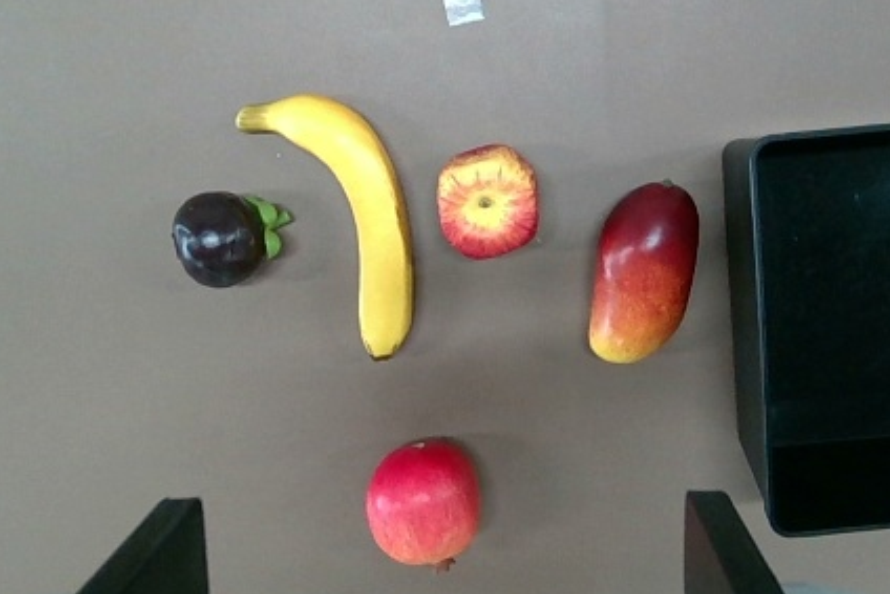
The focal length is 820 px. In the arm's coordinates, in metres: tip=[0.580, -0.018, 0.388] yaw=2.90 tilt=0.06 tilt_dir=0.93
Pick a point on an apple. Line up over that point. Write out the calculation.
Apple: at (488, 185)
Where the gripper would land: (499, 228)
Gap right in the image ≈ -0.006 m
Gap up in the image ≈ 0.026 m
Image right, in the arm's axes = (cos(yaw), sin(yaw)) = (cos(2.90), sin(2.90)) = (-0.971, 0.239)
Image up, in the arm's axes = (-sin(yaw), cos(yaw)) = (-0.239, -0.971)
Move = gap right × image right + gap up × image up = -0.006 × (-0.971, 0.239) + 0.026 × (-0.239, -0.971) = (0.000, -0.027) m
Goal = tip + move = (0.580, -0.018) + (0.000, -0.027) = (0.580, -0.045) m
Distance to move = √(0.000² + (-0.027)²) = 0.027 m
Lined up already (within 0.02 m)? 0.027 ≥ 0.02, so no
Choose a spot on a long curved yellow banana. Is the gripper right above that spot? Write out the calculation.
Long curved yellow banana: at (320, 124)
Where the gripper would land: (499, 228)
Gap right in the image ≈ -0.114 m
Gap up in the image ≈ 0.064 m
Image right, in the arm's axes = (cos(yaw), sin(yaw)) = (cos(2.90), sin(2.90)) = (-0.971, 0.239)
Image up, in the arm's axes = (-sin(yaw), cos(yaw)) = (-0.239, -0.971)
Move = gap right × image right + gap up × image up = -0.114 × (-0.971, 0.239) + 0.064 × (-0.239, -0.971) = (0.095, -0.089) m
Goal = tip + move = (0.580, -0.018) + (0.095, -0.089) = (0.675, -0.107) m
Distance to move = √(0.095² + (-0.089)²) = 0.130 m
Lined up (within 0.02 m)? 0.130 ≥ 0.02, so no
